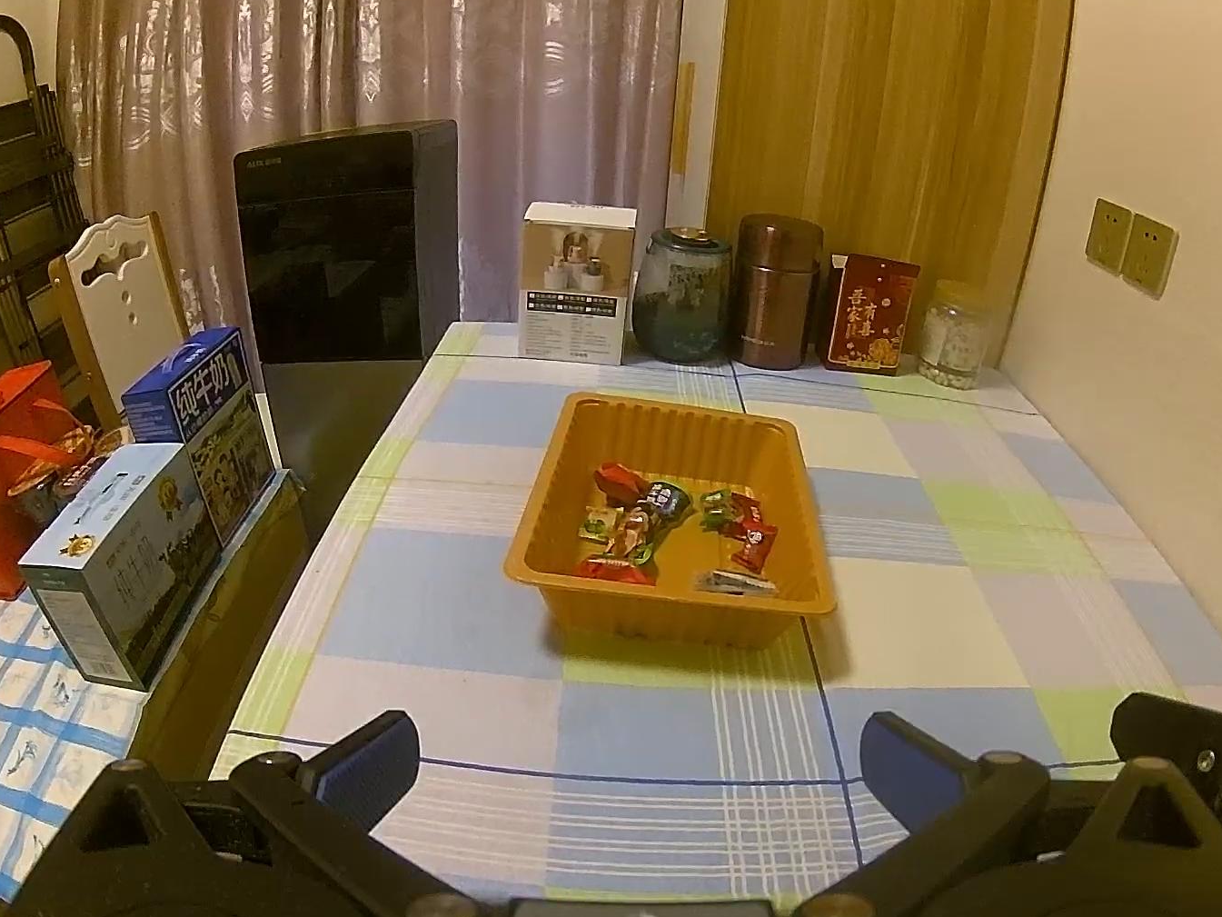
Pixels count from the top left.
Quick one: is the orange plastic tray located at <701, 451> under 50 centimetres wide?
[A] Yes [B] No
A
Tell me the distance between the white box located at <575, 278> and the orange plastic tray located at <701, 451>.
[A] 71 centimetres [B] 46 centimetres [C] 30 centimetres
C
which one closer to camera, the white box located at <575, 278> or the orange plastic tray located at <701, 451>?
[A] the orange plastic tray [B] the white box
A
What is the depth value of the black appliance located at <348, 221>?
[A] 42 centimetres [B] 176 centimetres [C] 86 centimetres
C
